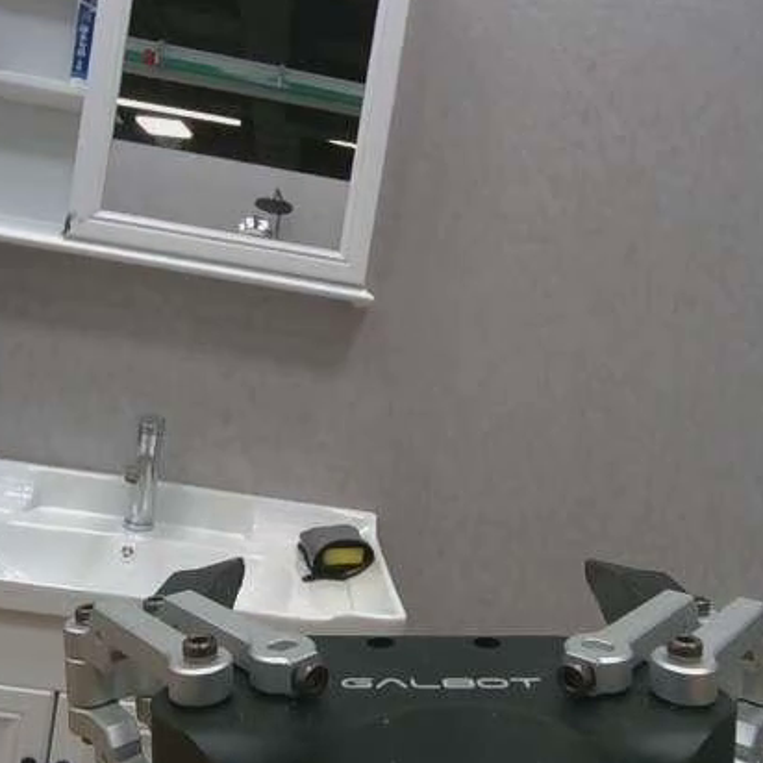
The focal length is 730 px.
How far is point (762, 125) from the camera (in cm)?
132.9
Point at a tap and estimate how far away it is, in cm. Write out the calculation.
Pixel: (143, 471)
Edges: (136, 531), (148, 415)
Span in pixels = √((148 - 136)² + (531 - 415)²) = 117 px
Physical span ≈ 20.1 cm
Depth = focal length × physical span / span in pixels = 730 × 20.1 / 117 = 125.4 cm
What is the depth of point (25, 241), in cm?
113.0
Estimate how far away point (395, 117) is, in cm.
127.8
